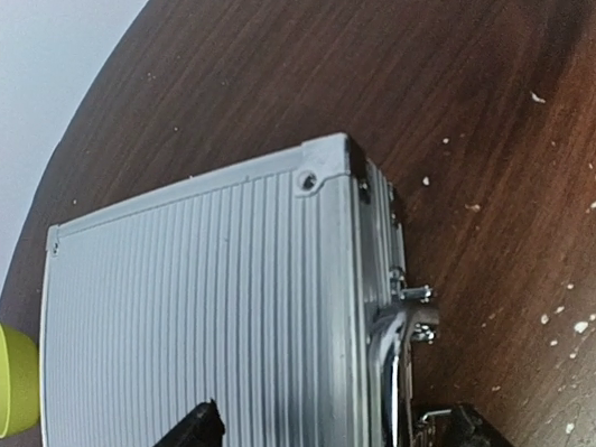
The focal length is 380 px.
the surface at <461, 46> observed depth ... 168 mm.
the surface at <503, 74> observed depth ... 152 mm.
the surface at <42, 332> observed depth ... 185 mm.
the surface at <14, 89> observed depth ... 345 mm.
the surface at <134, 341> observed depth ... 139 mm.
